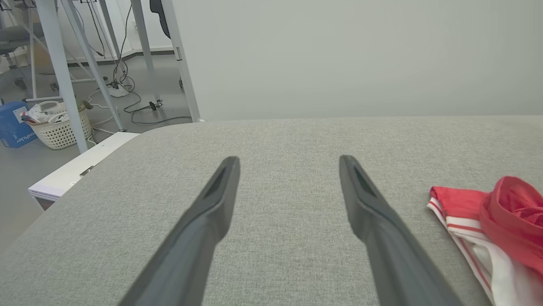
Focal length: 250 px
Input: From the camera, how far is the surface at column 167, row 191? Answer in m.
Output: Roughly 0.322 metres
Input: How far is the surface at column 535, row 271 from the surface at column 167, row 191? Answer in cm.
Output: Roughly 35.9 centimetres
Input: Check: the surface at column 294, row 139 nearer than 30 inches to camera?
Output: Yes
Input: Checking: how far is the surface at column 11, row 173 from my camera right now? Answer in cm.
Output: Roughly 118.3 centimetres
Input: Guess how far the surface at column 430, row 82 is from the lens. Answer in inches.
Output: Roughly 24.2 inches
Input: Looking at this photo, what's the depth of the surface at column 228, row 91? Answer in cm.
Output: Roughly 72.7 centimetres
